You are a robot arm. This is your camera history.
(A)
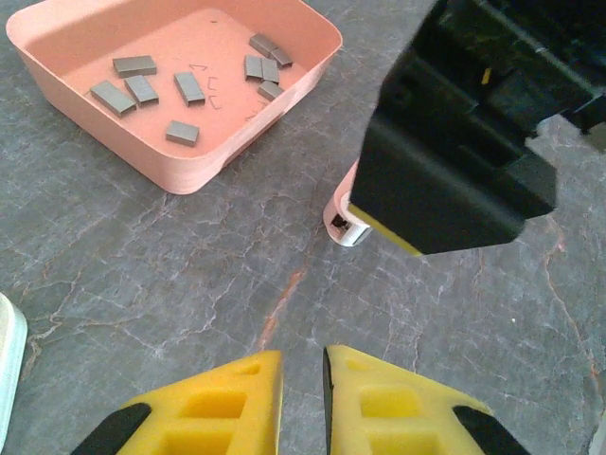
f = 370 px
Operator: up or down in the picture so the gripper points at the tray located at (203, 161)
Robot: up
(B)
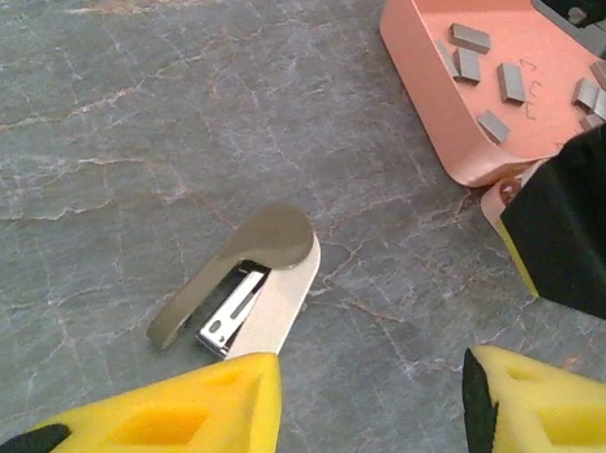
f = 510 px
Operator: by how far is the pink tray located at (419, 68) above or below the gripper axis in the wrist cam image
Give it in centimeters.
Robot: 1.3 up
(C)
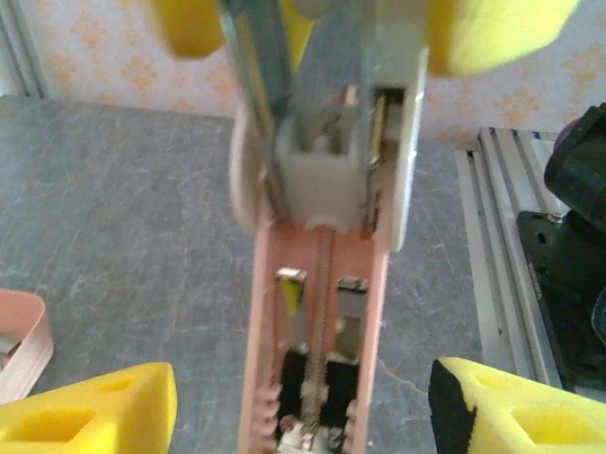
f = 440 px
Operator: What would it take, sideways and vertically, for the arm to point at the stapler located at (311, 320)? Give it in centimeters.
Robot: 0.2 to the right, 1.9 up
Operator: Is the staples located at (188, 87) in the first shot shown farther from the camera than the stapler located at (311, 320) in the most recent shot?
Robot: Yes
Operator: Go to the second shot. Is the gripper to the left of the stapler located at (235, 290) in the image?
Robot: No
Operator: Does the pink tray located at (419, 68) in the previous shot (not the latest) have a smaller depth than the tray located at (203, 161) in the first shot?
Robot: No
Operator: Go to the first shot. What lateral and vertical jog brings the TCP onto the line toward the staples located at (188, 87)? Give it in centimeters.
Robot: 8.0 to the left, 4.8 up
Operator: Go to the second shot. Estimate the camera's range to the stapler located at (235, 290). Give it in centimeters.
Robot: 18.1
